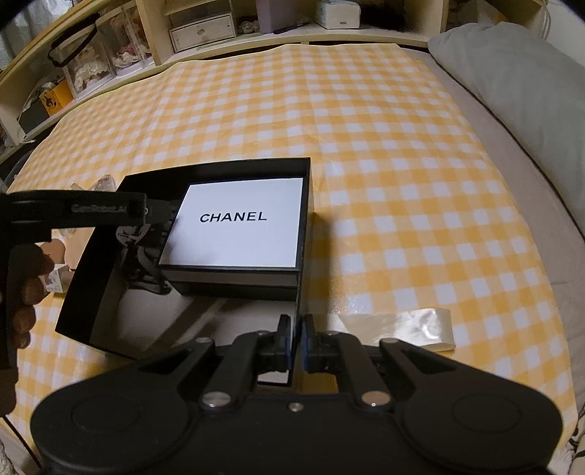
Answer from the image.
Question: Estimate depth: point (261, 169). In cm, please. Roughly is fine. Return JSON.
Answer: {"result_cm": 23}

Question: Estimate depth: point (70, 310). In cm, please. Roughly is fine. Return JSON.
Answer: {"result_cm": 15}

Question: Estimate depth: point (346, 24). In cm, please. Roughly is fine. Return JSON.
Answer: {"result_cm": 48}

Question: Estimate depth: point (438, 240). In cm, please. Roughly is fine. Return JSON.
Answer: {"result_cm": 23}

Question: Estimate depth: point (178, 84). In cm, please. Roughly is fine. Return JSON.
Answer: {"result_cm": 43}

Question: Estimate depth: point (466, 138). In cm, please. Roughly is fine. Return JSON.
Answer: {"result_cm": 31}

